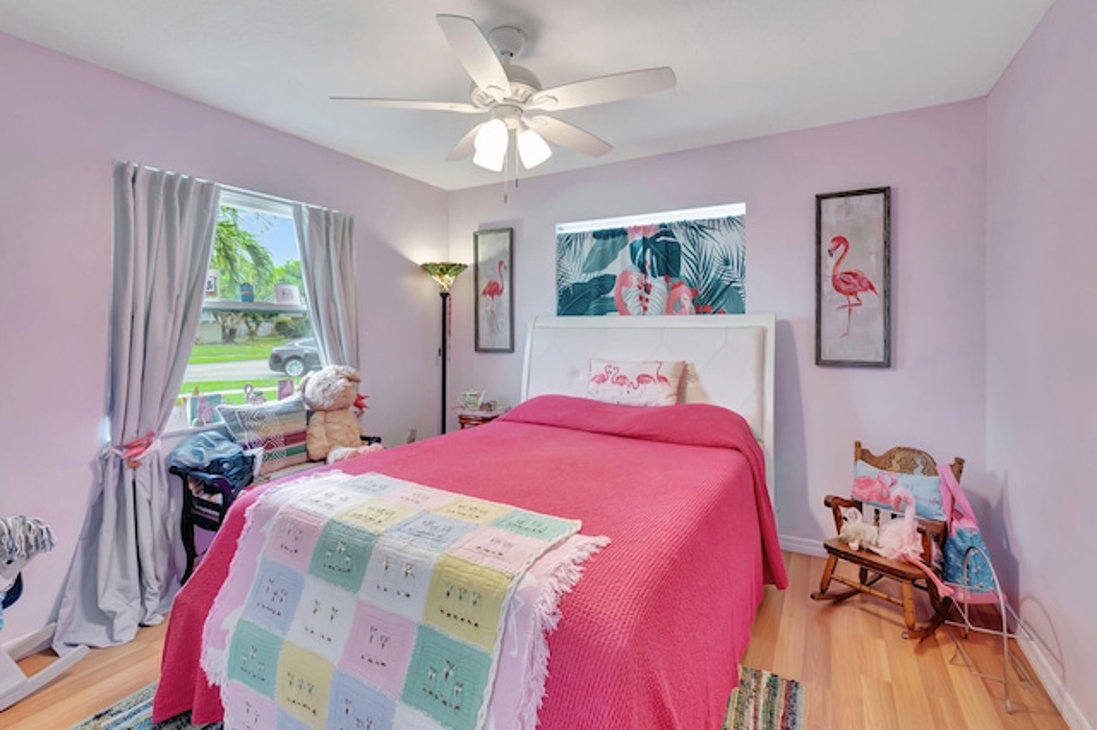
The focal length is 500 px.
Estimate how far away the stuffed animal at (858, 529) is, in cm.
233.0
